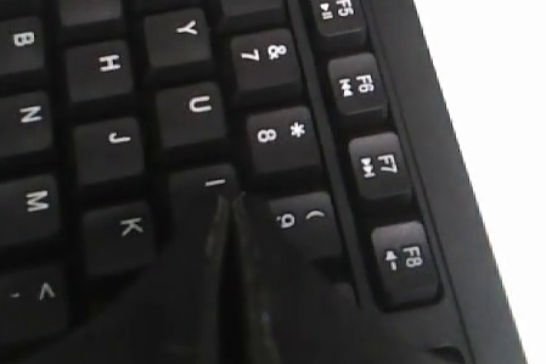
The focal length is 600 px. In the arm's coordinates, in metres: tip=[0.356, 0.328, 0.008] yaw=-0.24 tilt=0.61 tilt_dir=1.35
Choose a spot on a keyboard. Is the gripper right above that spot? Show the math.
Keyboard: at (145, 26)
Going straight down, the gripper lands at: (229, 270)
Gap right in the picture ≈ -0.020 m
Gap up in the picture ≈ 0.054 m
Picture right, in the arm's axes = (cos(yaw), sin(yaw)) = (cos(-0.24), sin(-0.24)) = (0.971, -0.238)
Picture up, in the arm's axes = (-sin(yaw), cos(yaw)) = (0.238, 0.971)
Move = gap right × picture right + gap up × picture up = -0.020 × (0.971, -0.238) + 0.054 × (0.238, 0.971) = (-0.007, 0.057) m
Target = tip + move = (0.356, 0.328) + (-0.007, 0.057) = (0.349, 0.385) m
Distance to move = √((-0.007)² + 0.057²) = 0.057 m
Lined up (within 0.02 m)? 0.057 ≥ 0.02, so no
